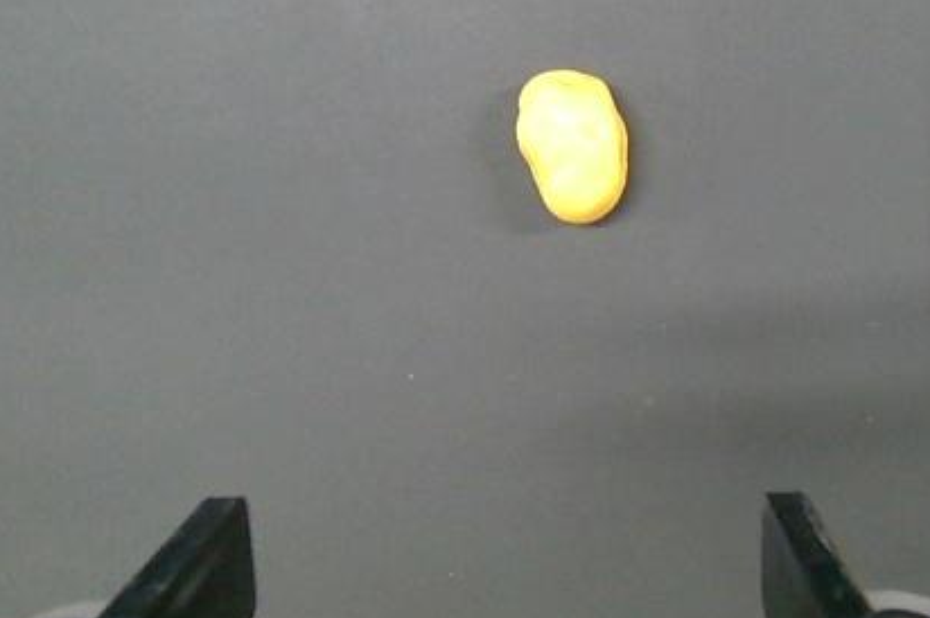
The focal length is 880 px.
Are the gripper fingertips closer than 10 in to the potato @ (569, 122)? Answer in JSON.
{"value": false}

